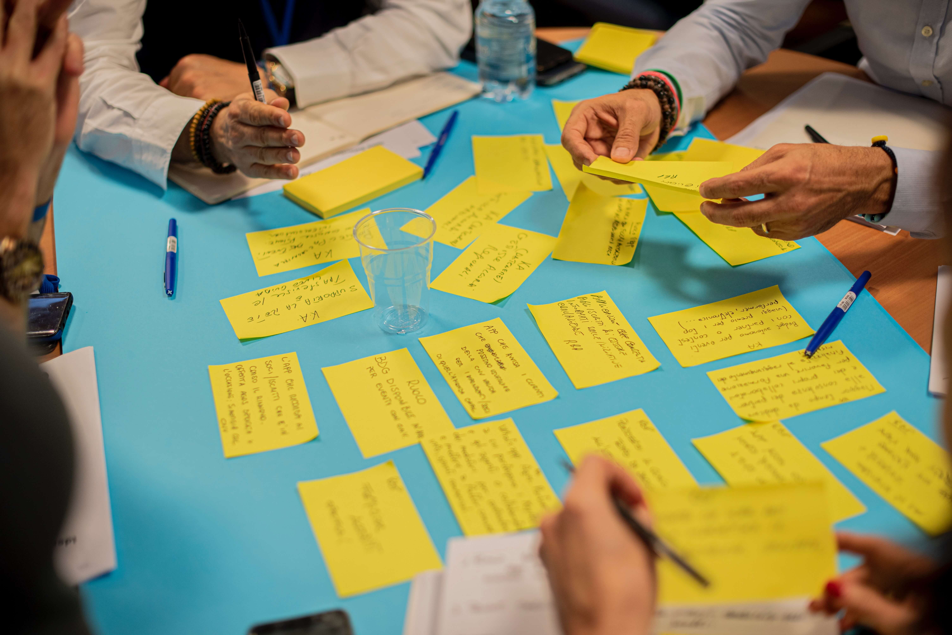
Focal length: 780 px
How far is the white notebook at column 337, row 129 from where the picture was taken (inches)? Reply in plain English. 36.6 inches or so.
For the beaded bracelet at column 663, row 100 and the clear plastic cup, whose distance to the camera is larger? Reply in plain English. That's the beaded bracelet.
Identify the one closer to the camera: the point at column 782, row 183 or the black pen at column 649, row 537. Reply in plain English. Pretty sure it's the black pen at column 649, row 537.
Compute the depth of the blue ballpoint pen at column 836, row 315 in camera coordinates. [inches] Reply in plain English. Around 26.0 inches.
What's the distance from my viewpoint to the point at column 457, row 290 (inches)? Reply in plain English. Approximately 27.8 inches.
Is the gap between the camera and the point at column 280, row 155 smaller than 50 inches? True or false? true
